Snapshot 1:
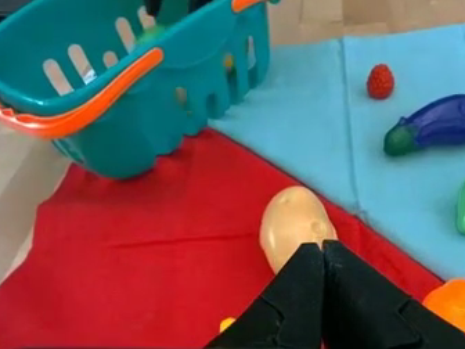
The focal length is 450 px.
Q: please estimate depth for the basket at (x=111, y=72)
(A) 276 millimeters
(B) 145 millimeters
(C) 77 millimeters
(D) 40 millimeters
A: (A)
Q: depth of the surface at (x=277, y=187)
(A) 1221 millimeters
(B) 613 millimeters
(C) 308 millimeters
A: (C)
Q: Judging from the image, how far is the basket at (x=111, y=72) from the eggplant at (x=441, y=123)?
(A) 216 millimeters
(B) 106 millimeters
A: (A)
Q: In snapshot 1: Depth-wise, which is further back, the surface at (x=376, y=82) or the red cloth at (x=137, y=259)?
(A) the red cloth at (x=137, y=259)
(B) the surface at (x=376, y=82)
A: (B)
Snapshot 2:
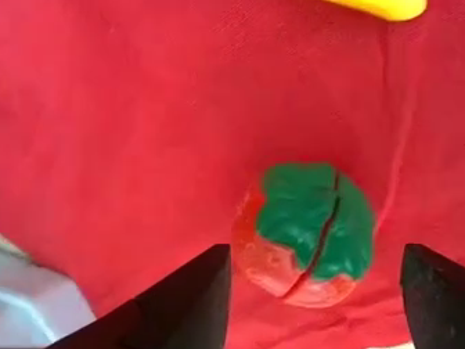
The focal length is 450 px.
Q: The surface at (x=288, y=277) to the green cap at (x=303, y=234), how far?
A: 13 millimeters
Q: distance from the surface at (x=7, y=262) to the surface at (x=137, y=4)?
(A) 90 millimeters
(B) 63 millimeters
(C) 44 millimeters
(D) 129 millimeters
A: (D)
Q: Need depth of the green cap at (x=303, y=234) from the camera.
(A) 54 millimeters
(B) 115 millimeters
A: (B)
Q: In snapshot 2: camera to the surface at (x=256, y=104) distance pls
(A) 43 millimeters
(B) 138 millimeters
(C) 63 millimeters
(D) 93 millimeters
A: (B)
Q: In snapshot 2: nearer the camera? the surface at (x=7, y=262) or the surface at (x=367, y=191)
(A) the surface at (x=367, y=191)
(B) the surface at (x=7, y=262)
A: (A)
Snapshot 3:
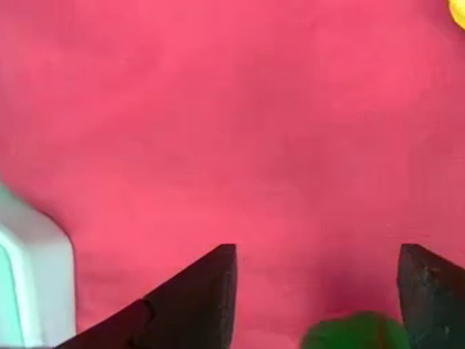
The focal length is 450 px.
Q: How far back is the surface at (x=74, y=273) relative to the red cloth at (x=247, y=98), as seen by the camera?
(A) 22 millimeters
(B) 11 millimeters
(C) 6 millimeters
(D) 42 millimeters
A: (D)
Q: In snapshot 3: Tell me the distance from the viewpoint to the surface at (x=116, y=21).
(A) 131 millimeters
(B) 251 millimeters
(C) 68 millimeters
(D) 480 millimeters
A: (A)
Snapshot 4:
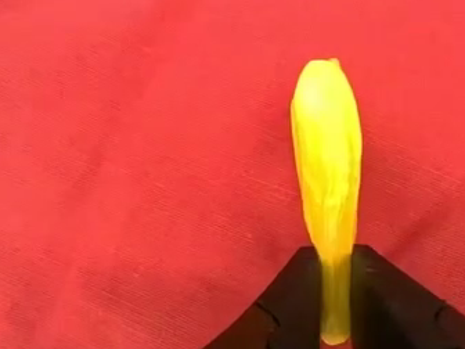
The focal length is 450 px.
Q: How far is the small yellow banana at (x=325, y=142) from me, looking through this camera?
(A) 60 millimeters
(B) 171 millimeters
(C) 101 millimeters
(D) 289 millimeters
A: (C)
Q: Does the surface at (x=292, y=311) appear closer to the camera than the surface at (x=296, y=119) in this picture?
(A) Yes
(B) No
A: (A)
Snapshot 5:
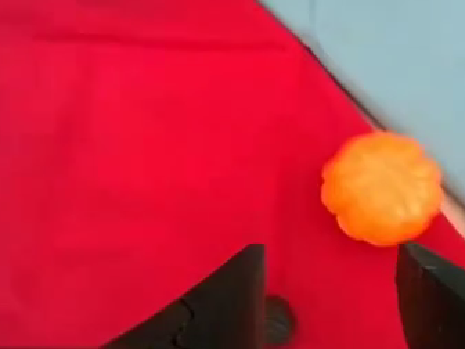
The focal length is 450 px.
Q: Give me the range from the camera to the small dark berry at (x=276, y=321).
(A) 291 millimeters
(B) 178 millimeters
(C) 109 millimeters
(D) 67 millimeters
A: (B)
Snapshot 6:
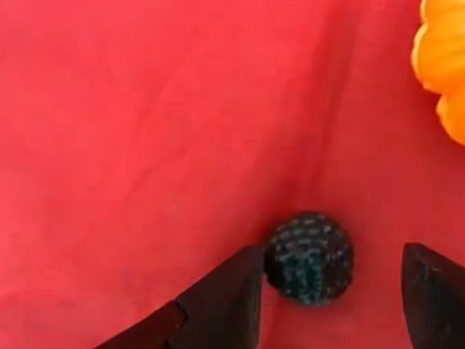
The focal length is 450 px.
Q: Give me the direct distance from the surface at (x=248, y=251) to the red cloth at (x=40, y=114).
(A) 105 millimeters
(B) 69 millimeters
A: (B)
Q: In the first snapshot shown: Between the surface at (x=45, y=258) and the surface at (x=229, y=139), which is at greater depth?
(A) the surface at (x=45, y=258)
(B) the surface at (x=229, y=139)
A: (B)
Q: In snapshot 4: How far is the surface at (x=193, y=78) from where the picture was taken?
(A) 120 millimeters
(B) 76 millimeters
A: (A)
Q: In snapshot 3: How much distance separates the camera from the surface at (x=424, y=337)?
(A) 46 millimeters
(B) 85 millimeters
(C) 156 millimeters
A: (B)
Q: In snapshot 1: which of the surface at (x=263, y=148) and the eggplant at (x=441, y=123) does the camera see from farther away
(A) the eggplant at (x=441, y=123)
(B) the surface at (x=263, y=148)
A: (B)
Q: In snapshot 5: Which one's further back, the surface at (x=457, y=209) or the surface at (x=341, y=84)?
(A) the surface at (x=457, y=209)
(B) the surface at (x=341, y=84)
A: (B)
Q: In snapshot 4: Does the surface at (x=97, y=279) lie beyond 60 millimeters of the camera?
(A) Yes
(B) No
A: (A)
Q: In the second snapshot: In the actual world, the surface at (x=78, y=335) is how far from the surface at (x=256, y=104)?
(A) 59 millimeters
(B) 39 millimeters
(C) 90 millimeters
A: (C)
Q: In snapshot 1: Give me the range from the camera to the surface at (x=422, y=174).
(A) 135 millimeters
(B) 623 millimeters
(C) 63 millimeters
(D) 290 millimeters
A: (D)
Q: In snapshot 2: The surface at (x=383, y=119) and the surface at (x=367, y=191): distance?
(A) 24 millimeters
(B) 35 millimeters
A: (A)
